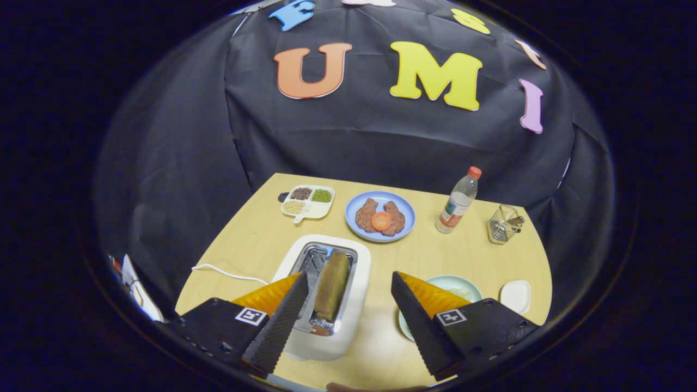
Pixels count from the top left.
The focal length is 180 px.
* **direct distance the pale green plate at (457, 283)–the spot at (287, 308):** 38.0 cm
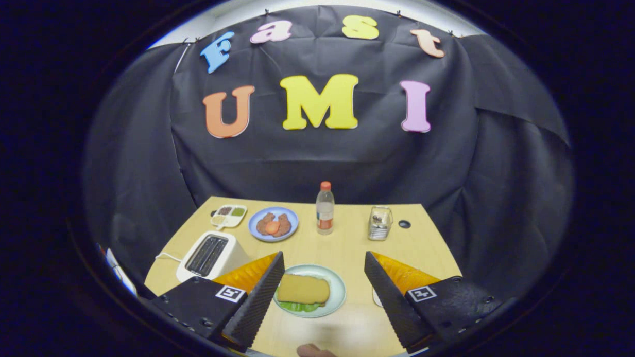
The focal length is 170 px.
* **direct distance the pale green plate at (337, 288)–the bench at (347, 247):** 19.5 cm
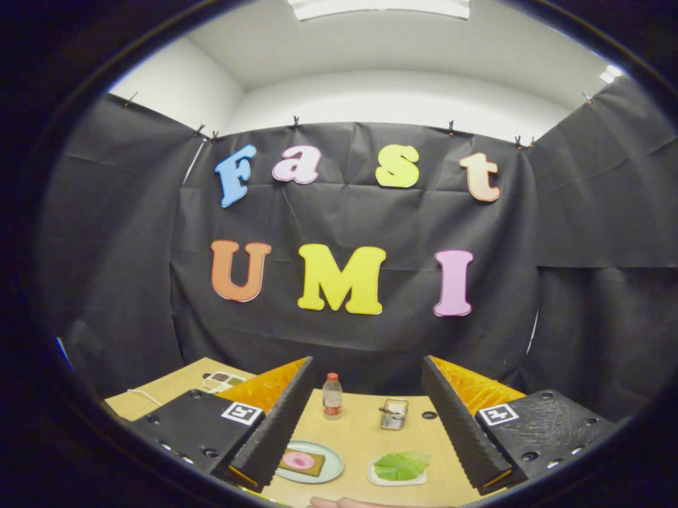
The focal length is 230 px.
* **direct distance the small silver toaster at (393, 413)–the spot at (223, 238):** 107.3 cm
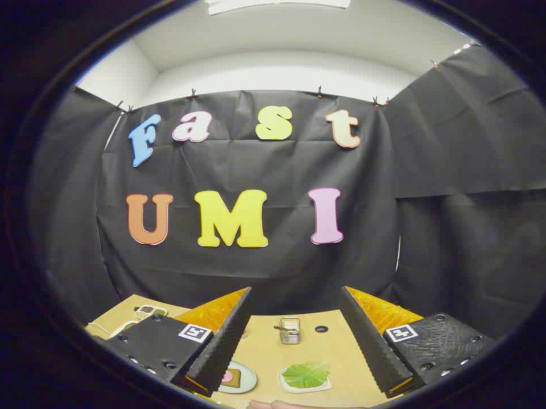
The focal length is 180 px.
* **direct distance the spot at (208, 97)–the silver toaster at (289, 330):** 141.5 cm
